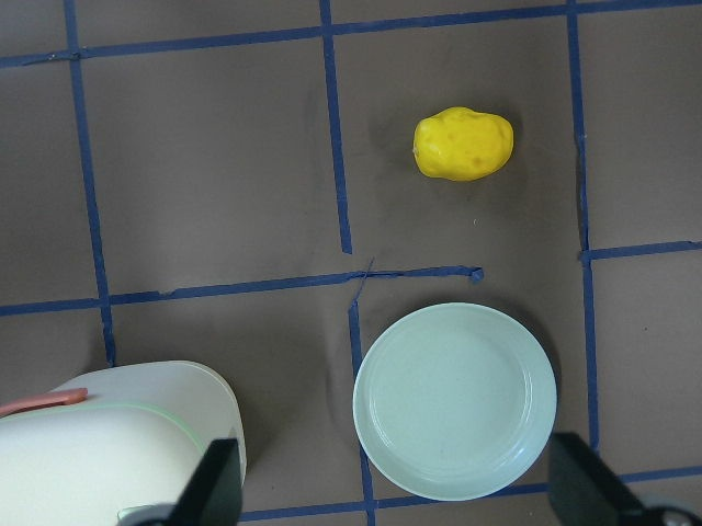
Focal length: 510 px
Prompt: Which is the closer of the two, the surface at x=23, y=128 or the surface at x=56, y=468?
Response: The surface at x=56, y=468

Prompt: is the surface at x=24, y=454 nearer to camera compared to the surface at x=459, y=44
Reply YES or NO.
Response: YES

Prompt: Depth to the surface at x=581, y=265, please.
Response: 20.3 inches

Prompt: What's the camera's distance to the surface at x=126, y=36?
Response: 19.2 inches

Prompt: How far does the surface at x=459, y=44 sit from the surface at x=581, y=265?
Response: 9.9 inches

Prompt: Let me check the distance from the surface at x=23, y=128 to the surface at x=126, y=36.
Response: 5.3 inches

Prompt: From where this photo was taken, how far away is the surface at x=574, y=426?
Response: 20.8 inches

